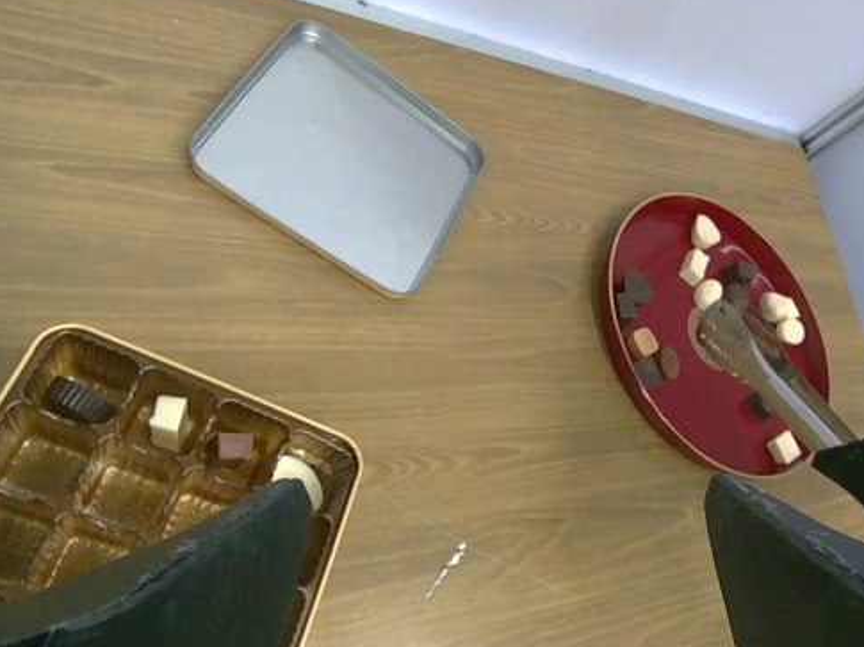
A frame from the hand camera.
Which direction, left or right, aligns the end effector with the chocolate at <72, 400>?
left
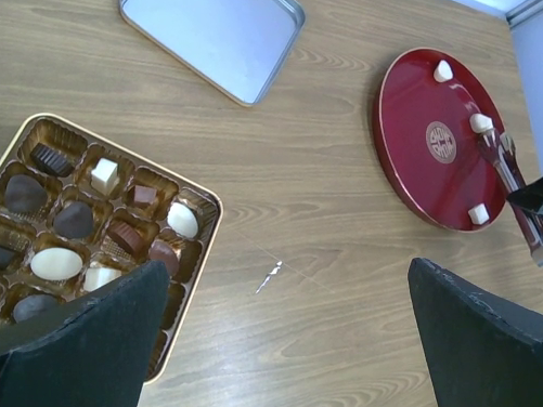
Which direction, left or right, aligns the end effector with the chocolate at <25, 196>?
left
